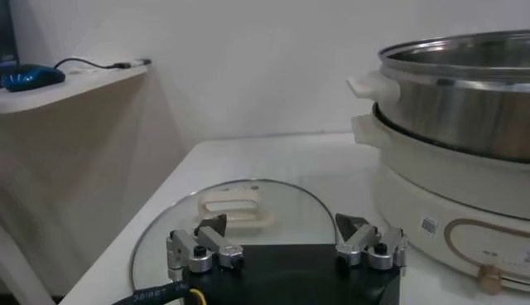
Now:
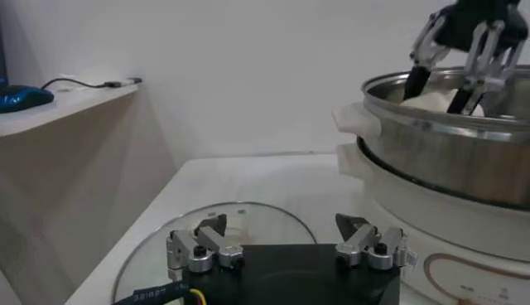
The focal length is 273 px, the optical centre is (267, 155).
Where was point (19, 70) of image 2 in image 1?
[30, 56]
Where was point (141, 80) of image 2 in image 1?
[150, 62]
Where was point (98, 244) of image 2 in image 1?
[113, 228]
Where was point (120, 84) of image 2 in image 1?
[130, 65]
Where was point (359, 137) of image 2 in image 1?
[376, 106]
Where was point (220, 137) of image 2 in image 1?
[230, 118]
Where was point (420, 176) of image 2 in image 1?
[441, 137]
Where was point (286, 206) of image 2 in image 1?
[298, 183]
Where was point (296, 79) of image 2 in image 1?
[307, 56]
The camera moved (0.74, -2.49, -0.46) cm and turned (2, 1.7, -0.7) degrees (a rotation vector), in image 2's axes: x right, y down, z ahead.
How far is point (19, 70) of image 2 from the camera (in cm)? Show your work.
Match in image 1: (30, 56)
Lens distortion: small
With the camera's turn undone = (30, 56) rotated by (-2, -1.7, 0.7) degrees = (20, 61)
Parallax in y = 61 − 70 = -9 px, too small to triangulate
Depth by eye ≈ 69.1 cm
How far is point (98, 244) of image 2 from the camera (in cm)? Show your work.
Match in image 1: (113, 228)
Lens distortion: small
With the camera's turn undone = (113, 228) rotated by (-2, -1.7, 0.7) degrees = (100, 238)
Parallax in y = 238 − 244 = -6 px, too small to triangulate
Depth by eye ≈ 88.8 cm
